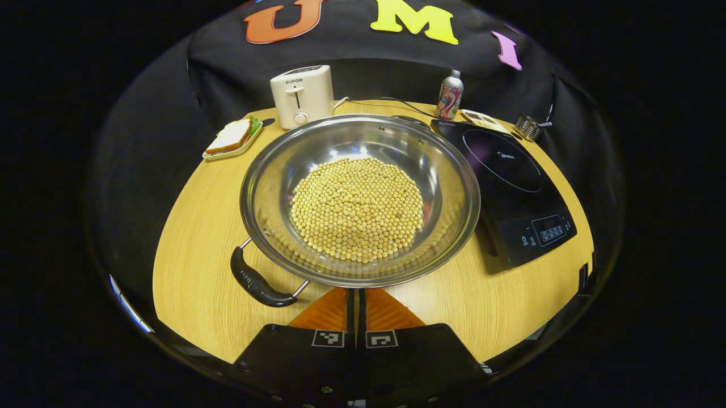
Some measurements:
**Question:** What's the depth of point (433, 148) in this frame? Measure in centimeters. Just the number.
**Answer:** 22

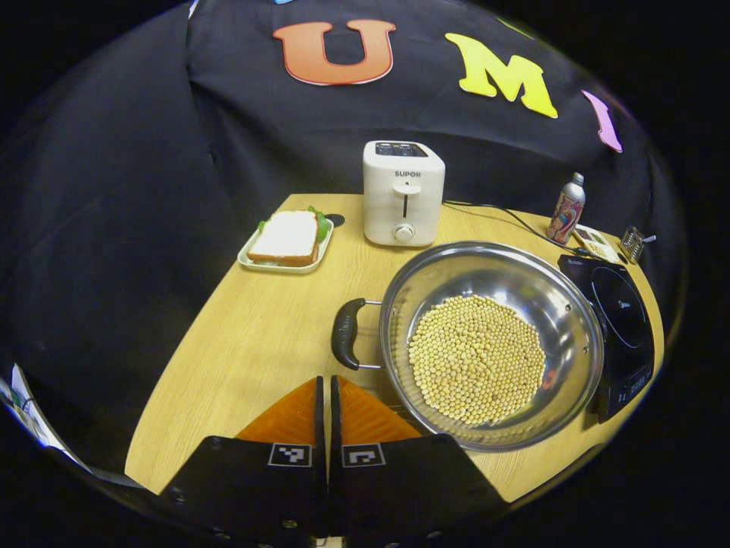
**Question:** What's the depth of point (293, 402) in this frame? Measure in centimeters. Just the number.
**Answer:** 11

